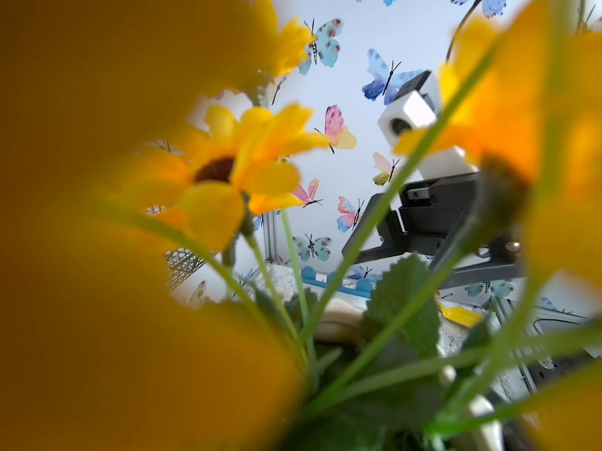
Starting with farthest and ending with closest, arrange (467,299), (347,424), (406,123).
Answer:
(467,299) > (406,123) > (347,424)

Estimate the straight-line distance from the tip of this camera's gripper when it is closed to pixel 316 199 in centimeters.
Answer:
74.8

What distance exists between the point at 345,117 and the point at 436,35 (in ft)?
0.85

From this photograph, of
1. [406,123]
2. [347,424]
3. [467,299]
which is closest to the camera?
[347,424]

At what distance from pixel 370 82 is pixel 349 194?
29.1cm

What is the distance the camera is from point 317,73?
68.1 cm

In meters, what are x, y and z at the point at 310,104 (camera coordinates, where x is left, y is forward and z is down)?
(-0.032, 0.719, -0.318)

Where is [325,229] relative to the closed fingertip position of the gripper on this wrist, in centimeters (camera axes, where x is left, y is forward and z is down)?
(-8.0, 76.9, -3.6)

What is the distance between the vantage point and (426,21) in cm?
55.1

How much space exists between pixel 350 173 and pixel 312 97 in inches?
8.86

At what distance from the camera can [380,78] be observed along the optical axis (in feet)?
2.06

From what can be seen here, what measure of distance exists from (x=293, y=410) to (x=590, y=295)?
0.09 m

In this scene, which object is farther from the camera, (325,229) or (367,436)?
(325,229)

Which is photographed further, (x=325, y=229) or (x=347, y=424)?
(x=325, y=229)

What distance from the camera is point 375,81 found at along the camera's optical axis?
636 millimetres

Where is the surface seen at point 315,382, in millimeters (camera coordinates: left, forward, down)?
(-5, 82, 48)

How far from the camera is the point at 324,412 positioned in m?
0.07

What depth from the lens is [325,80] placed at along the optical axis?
0.68 metres

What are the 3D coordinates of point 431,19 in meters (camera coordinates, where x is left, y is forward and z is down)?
(-0.290, 0.546, -0.426)

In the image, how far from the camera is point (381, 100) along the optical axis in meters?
0.65

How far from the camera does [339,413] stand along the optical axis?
0.230 ft

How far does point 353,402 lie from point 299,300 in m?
0.04

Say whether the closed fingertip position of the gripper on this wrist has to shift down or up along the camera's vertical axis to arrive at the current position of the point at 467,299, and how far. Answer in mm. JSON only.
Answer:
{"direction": "down", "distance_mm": 164}

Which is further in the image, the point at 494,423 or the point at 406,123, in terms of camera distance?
the point at 406,123

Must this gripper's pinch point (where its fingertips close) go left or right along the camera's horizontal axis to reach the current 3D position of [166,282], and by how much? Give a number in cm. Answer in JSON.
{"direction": "left", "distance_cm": 4.5}

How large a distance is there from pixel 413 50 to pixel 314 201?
1.492ft

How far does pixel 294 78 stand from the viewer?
2.319 feet
